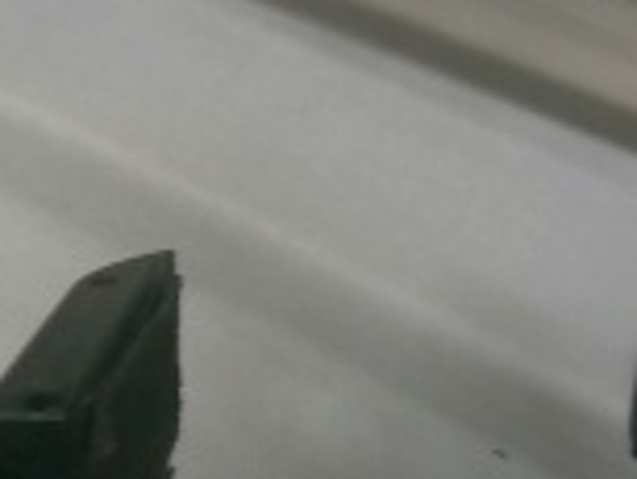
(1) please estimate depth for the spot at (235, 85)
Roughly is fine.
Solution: Close to 19 cm.
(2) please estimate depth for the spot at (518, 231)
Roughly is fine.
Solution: Close to 17 cm.
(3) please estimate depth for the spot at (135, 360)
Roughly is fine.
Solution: Close to 8 cm.
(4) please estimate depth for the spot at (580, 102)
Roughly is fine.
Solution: Close to 19 cm.
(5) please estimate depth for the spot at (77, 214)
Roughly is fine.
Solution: Close to 17 cm.
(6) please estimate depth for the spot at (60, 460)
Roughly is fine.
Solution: Close to 7 cm.
